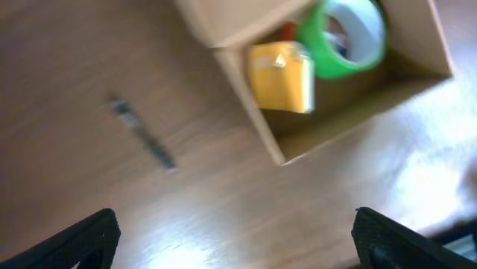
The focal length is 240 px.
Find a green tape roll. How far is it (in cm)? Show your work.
Position in the image: (356, 14)
Opposite edges: (297, 39), (385, 39)
Size in pixels = 385 − 297 = 88 px
Actual size ≈ 9.9 cm
Distance = focal length × actual size / size in pixels = 240 × 9.9 / 88 = 27.0 cm
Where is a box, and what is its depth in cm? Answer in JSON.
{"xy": [232, 25], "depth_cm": 23.1}
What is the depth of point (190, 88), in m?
0.342
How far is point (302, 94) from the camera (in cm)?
28.0
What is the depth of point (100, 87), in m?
0.343
